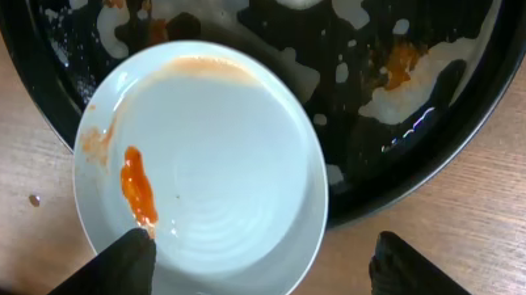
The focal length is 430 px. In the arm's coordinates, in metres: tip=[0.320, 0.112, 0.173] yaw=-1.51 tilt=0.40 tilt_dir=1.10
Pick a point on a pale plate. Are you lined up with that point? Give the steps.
Pale plate: at (213, 121)
Where the gripper would land: (362, 90)
Error right in the image ≈ -0.097 m
Error up in the image ≈ -0.026 m
Image right, in the arm's axes = (cos(yaw), sin(yaw)) = (cos(-1.51), sin(-1.51)) = (0.061, -0.998)
Image up, in the arm's axes = (-sin(yaw), cos(yaw)) = (0.998, 0.061)
Move = error right × image right + error up × image up = -0.097 × (0.061, -0.998) + (-0.026) × (0.998, 0.061) = (-0.032, 0.095) m
Target = tip + move = (0.320, 0.112) + (-0.032, 0.095) = (0.288, 0.207) m
Length of the move = √((-0.032)² + 0.095²) = 0.100 m
Lined up (within 0.02 m)? 0.100 ≥ 0.02, so no
